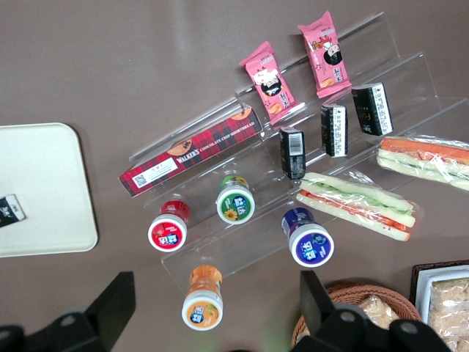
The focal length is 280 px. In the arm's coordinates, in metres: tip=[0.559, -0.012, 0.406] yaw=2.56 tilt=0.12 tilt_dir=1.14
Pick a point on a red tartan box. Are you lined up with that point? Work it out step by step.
Red tartan box: at (193, 150)
Where the gripper would land: (229, 153)
Offset right in the picture ≈ -0.055 m
Offset up in the picture ≈ 0.022 m
Picture right, in the arm's axes = (cos(yaw), sin(yaw)) = (cos(2.56), sin(2.56)) = (-0.836, 0.549)
Picture up, in the arm's axes = (-sin(yaw), cos(yaw)) = (-0.549, -0.836)
Move = offset right * picture right + offset up * picture up = -0.055 * (-0.836, 0.549) + 0.022 * (-0.549, -0.836) = (0.034, -0.049) m
New position = tip + move = (0.559, -0.012) + (0.034, -0.049) = (0.593, -0.061) m
Distance to move = sqrt(0.034^2 + (-0.049)^2) = 0.060 m
Lined up (within 0.02 m)? 0.060 >= 0.02, so no
